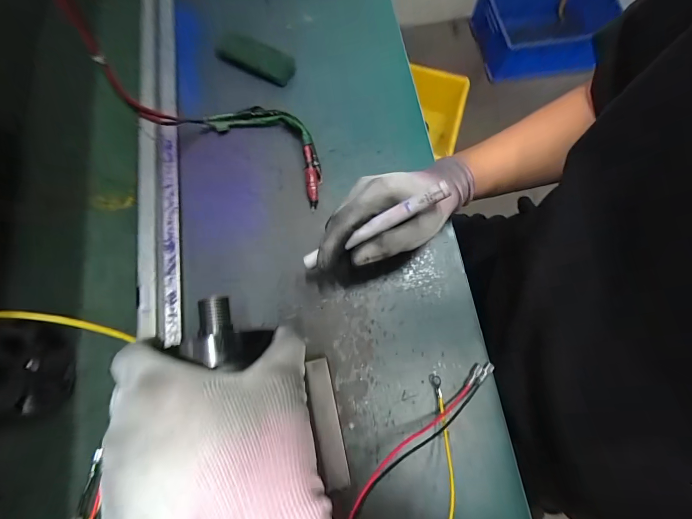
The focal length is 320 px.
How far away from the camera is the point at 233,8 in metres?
0.471

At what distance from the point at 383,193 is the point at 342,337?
15.0 cm

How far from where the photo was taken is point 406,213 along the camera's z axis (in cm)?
27.5

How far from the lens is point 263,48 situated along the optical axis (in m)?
0.401

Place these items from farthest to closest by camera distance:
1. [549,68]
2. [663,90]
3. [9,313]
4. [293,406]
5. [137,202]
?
[549,68] → [137,202] → [663,90] → [9,313] → [293,406]

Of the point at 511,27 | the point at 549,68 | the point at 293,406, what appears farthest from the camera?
the point at 511,27

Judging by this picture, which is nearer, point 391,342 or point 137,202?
point 391,342

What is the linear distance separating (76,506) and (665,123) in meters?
0.619

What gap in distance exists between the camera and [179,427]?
0.140 m

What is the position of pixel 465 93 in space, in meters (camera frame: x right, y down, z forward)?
(0.442, -0.613, 1.188)

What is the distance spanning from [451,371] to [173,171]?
37.7 centimetres

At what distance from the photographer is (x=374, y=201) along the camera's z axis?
279 millimetres

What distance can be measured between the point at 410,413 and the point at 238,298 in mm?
208

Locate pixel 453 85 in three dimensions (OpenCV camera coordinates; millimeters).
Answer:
(405, -655, 1208)

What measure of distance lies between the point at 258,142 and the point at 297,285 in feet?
0.604

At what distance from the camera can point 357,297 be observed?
1.117 feet

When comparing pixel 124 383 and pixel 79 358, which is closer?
pixel 124 383

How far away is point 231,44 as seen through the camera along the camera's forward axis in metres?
0.407

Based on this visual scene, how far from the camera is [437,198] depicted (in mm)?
269

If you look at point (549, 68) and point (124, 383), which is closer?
point (124, 383)

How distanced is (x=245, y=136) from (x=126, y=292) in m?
0.221

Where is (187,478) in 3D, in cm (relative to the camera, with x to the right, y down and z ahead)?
(-6.4, 8.9, 12.9)

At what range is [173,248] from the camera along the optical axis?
34.7 centimetres
